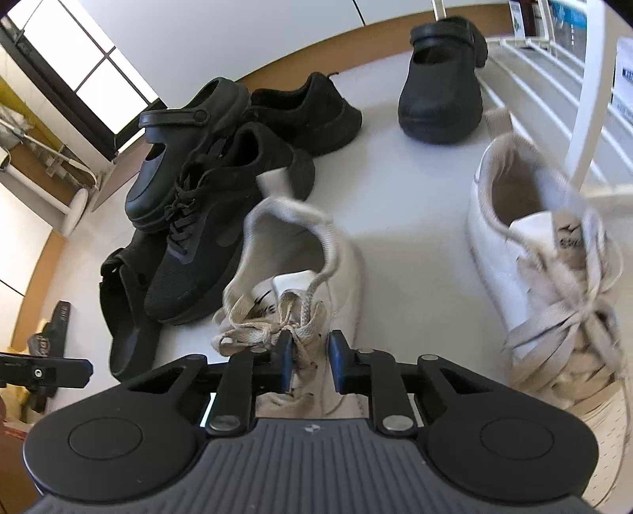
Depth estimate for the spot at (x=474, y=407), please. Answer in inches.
About 2.2 in.
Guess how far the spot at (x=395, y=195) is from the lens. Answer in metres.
About 0.313 m.
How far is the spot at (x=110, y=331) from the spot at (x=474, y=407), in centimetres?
About 45.4 cm.
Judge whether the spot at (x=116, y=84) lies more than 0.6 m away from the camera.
Yes.
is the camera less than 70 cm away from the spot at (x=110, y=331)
Yes.
